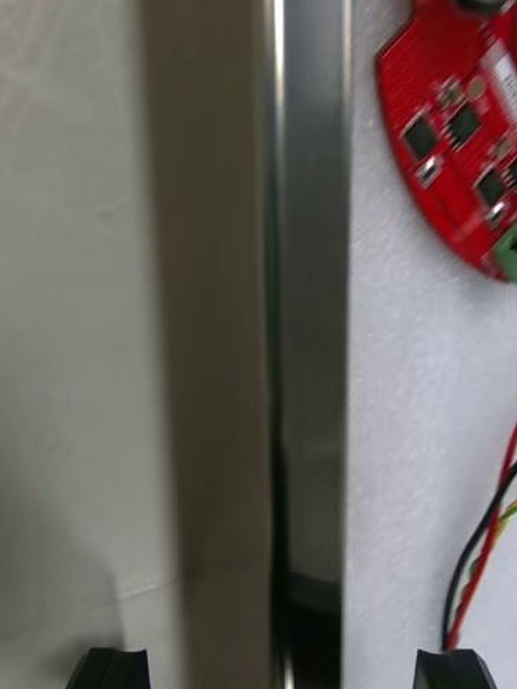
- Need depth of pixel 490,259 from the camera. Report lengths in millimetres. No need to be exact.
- 124 mm.
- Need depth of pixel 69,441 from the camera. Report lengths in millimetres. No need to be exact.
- 94 mm.
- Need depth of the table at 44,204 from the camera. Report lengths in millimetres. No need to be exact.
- 86 mm.
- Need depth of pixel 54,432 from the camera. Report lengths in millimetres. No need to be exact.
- 93 mm.
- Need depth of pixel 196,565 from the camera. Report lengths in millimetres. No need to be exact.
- 109 mm.
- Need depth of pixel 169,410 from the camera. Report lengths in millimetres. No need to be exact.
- 101 mm.
